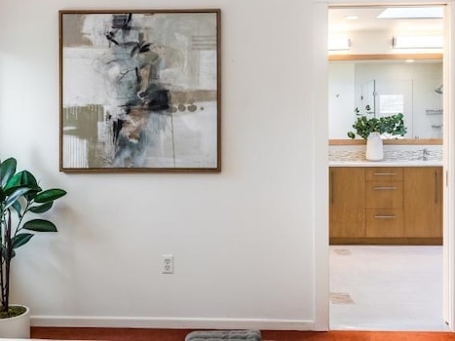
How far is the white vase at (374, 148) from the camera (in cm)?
550.4
